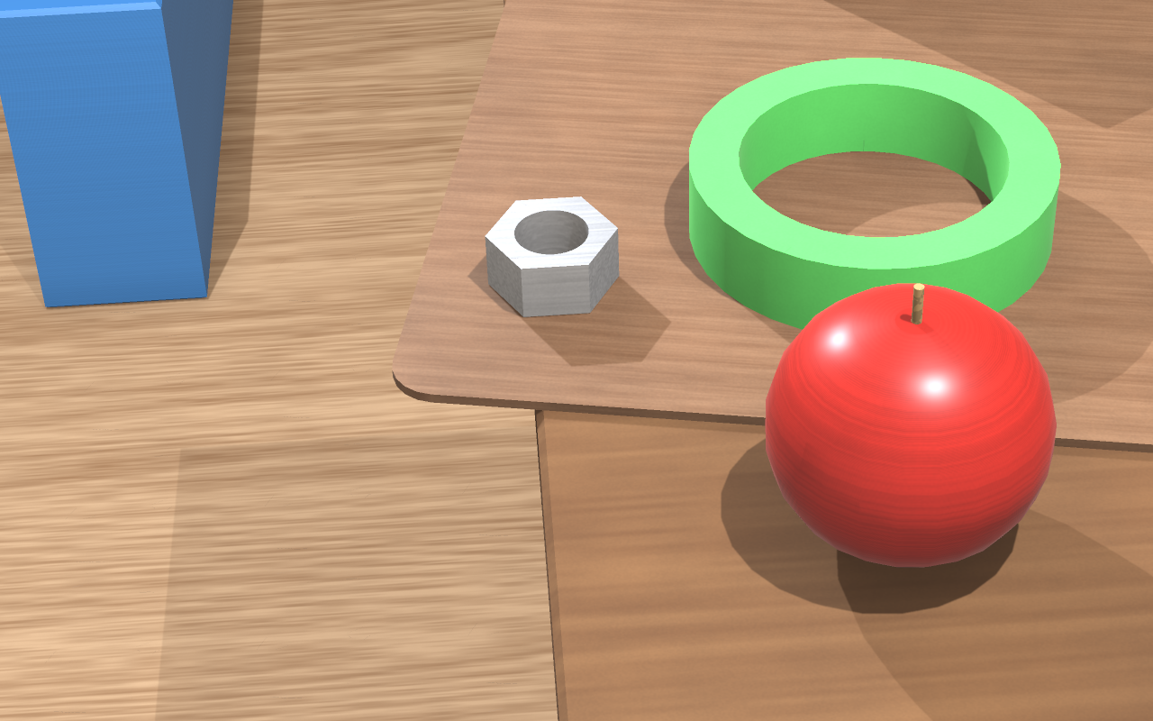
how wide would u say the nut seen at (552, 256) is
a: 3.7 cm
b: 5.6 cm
a

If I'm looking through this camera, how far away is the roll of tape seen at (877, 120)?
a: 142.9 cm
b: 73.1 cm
b

